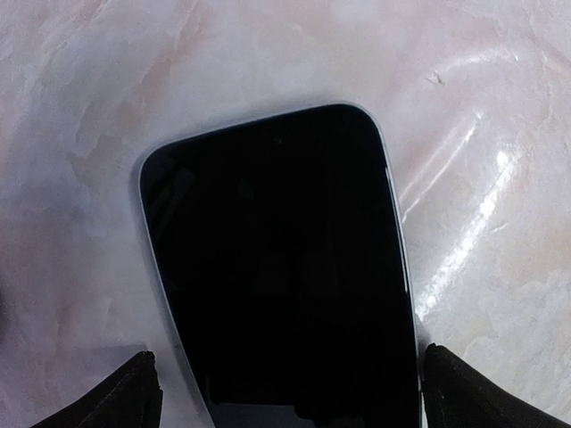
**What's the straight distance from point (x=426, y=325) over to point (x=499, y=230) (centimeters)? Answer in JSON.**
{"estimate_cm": 4.2}

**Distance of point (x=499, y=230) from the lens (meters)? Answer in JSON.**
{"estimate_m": 0.094}

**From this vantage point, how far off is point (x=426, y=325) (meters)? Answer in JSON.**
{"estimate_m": 0.095}

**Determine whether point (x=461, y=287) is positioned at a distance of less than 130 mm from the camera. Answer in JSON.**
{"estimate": true}

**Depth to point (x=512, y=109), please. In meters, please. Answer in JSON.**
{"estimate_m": 0.092}

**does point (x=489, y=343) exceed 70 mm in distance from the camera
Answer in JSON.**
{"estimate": true}

